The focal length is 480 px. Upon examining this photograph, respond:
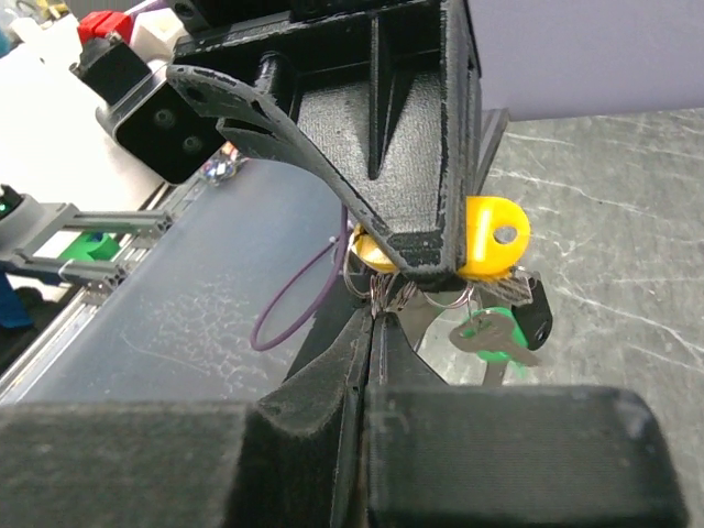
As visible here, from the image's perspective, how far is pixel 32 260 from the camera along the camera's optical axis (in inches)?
35.24

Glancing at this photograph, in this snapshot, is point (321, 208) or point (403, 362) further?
point (321, 208)

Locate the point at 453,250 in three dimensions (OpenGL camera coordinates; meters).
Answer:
(0.025, 0.003, -0.116)

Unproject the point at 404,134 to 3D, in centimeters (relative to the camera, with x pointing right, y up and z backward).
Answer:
(1.5, 3.7, -13.5)

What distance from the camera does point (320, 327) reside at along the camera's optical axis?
1.753 feet

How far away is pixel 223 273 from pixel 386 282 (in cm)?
57.7

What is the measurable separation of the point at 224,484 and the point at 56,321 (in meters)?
0.856

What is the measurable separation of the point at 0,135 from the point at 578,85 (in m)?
2.487

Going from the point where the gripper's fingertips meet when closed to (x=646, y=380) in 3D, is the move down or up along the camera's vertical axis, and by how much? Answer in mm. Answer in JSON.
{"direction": "down", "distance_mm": 75}

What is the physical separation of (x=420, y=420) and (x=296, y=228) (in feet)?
2.184

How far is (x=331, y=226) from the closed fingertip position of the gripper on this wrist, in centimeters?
51.9

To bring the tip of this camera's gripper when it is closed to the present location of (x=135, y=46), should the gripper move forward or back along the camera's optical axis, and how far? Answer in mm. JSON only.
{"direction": "forward", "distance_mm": 56}

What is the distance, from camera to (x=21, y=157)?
2.308 m

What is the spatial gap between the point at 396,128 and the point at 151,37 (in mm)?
127

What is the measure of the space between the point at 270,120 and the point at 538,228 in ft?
1.414

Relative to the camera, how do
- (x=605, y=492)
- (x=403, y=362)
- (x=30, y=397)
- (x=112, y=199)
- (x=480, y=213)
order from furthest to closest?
(x=112, y=199)
(x=30, y=397)
(x=480, y=213)
(x=403, y=362)
(x=605, y=492)

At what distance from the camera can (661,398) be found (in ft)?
1.139

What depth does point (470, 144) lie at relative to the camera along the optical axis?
0.141 meters

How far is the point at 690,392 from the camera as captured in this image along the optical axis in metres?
0.342

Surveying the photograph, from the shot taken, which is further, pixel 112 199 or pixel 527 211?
pixel 112 199

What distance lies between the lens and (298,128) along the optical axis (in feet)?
0.501

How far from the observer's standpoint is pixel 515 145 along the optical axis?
0.635m

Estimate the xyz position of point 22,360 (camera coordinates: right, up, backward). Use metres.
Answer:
(-0.470, -0.138, -0.726)

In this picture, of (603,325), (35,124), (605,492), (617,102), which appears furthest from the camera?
(35,124)

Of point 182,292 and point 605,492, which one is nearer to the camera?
point 605,492

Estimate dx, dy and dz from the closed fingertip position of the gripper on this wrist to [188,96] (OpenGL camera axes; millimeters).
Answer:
(-65, 77, -23)

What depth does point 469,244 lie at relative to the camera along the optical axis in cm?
12.0
